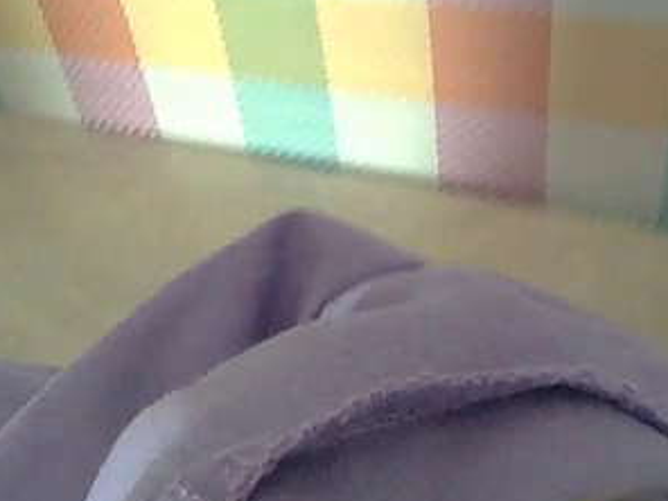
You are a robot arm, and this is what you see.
Prompt: Which is closer: the t-shirt located at [434, 438], the spot at [50, 233]?
Response: the t-shirt located at [434, 438]

Prompt: Which is closer: the spot at [542, 452], the spot at [443, 89]?
Response: the spot at [542, 452]

Prompt: Which is closer: the spot at [192, 244], the spot at [666, 93]?
Response: the spot at [666, 93]

Prompt: Distance, the spot at [134, 294] to the t-shirt located at [434, 438]? (Unit: mm) A rough figure will do.
Response: 619 millimetres

Prompt: Camera-to-spot at [258, 30] range? (Unit: mm) A rough figure will do.
Response: 681 millimetres

Prompt: how far away is the spot at [134, 294] from the camera in this shot
(Unit: mm) A rough figure will do.
Response: 675 millimetres

